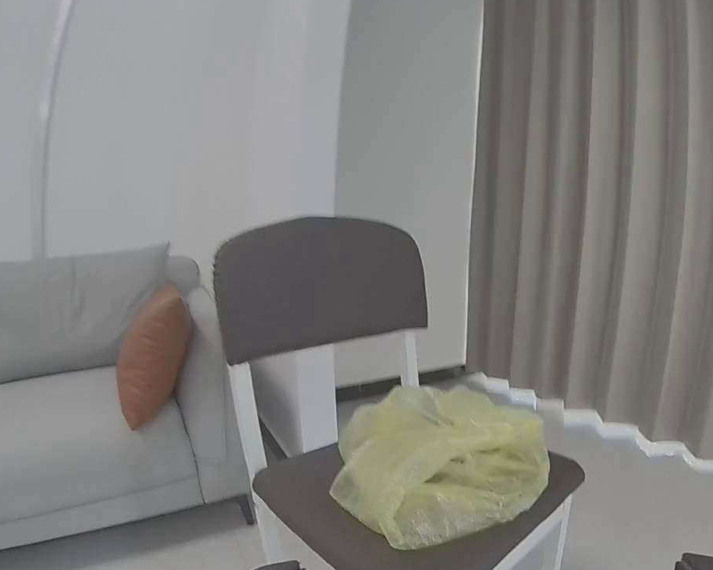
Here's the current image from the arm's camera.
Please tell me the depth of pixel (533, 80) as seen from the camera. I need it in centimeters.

186.7 centimeters

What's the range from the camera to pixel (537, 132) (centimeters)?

186.0 centimeters

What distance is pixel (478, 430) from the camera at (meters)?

0.452 meters

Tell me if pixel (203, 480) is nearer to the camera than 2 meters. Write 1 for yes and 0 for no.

1

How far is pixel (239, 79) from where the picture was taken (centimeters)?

163.5 centimeters

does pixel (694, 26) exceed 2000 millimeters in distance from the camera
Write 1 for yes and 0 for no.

0

